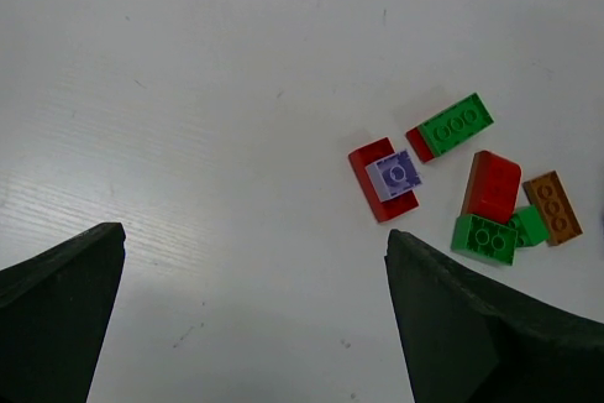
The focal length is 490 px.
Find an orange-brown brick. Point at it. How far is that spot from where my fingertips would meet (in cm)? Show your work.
Where the fingertips would meet: at (252, 238), depth ≈ 14.9 cm
Orange-brown brick: at (545, 190), depth ≈ 44.9 cm
Forward = object depth - fingertip depth = 44.9 - 14.9 = 30.0 cm
Right of the fingertips ≈ 26.1 cm
Down from the fingertips ≈ -1.0 cm
Distance = sqrt(forward^2 + right^2 + down^2) = sqrt(30.0^2 + 26.1^2 + (-1.0)^2) = 39.8 cm
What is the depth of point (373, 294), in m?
0.40
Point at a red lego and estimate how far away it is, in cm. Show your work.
Location: (495, 176)
Edge pixels: (485, 218), (500, 157)
Size in pixels = sqrt((500 - 485)^2 + (218 - 157)^2) = 63 px
Real size ≈ 5.6 cm
Distance from the camera = focal length * real size / size in pixels = 490 * 5.6 / 63 = 43.6 cm
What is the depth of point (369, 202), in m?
0.41
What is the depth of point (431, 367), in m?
0.11
